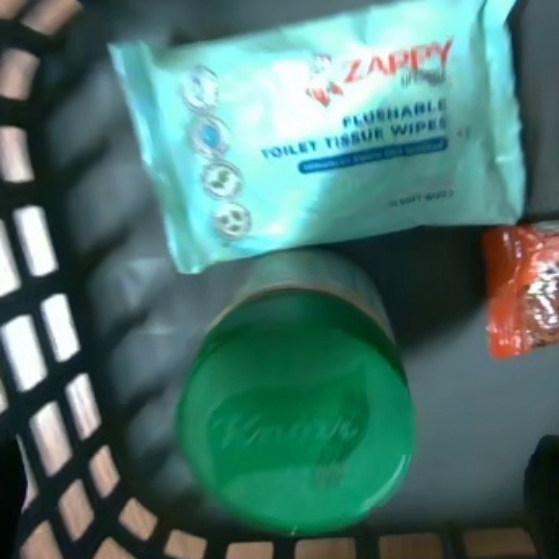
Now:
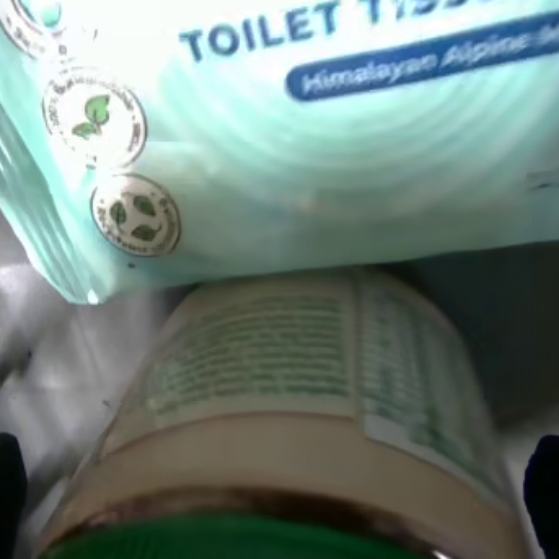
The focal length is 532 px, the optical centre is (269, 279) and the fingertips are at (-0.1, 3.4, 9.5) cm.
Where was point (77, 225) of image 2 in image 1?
[203, 226]
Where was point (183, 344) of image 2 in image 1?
[255, 273]
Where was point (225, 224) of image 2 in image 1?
[271, 223]
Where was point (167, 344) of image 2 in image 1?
[244, 279]
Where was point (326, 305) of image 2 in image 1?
[313, 257]
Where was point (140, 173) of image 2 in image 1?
[237, 202]
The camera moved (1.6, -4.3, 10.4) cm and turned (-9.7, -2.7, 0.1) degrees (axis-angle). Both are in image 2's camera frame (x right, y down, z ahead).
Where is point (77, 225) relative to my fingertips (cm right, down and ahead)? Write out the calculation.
Match in image 1: (203, 226)
Lens distortion: small
With the camera's turn undone = (203, 226) rotated by (9.7, 2.7, -0.1) degrees = (227, 133)
Parallax in x = 227 - 77 = 150 px
Pixels from centre = 227 - 269 = -42 px
Depth = (focal length * move right - pixels from centre * move ahead) / parallax = (532 * 1.6 - (-42) * 10.4) / 150 = (851.2 - (-436.8)) / 150 = 1288 / 150 = 8.6 cm
Right of the camera = (x - centre x) * depth / focal length = (77 - 269) * 8.6 / 532 = -3.1 cm
Down from the camera = (y - centre y) * depth / focal length = (225 - 279) * 8.6 / 532 = -0.9 cm
Offset = (right, down, depth) - fingertips = (-3.1, -0.9, 8.6) - (-0.1, 3.4, 9.5) = (-3.0, -4.3, -0.9) cm
Between the fingers? no
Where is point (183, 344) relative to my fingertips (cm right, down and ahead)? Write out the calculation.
Match in image 1: (255, 273)
Lens distortion: small
With the camera's turn undone = (255, 273) rotated by (9.7, 2.7, -0.1) degrees = (280, 182)
Parallax in y = 182 - 344 = -162 px
Pixels from centre = 182 - 279 = -97 px
Depth = (focal length * move down - pixels from centre * move ahead) / parallax = (532 * (-4.3) - (-97) * 10.4) / (-162) = (-2287.6 - (-1008.8)) / (-162) = -1278.8 / (-162) = 7.9 cm
Right of the camera = (x - centre x) * depth / focal length = (183 - 269) * 7.9 / 532 = -1.3 cm
Down from the camera = (y - centre y) * depth / focal length = (344 - 279) * 7.9 / 532 = 1.0 cm
Offset = (right, down, depth) - fingertips = (-1.3, 1.0, 7.9) - (-0.1, 3.4, 9.5) = (-1.2, -2.4, -1.6) cm
Between the fingers? no
